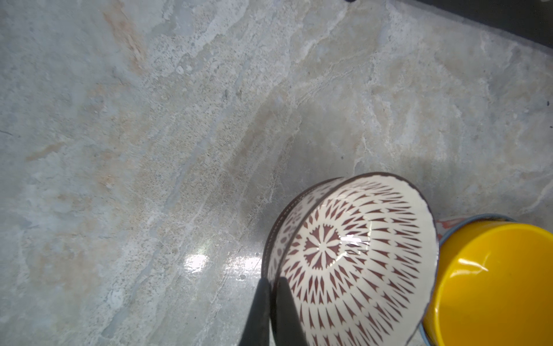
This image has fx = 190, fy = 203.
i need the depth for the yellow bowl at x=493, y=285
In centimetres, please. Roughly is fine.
17
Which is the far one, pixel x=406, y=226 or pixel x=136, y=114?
pixel x=136, y=114
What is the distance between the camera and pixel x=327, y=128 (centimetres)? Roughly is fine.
18
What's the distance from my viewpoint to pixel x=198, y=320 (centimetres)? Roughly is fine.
18
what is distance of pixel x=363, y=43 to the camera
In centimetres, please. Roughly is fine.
19
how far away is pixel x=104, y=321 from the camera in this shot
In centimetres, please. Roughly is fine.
17
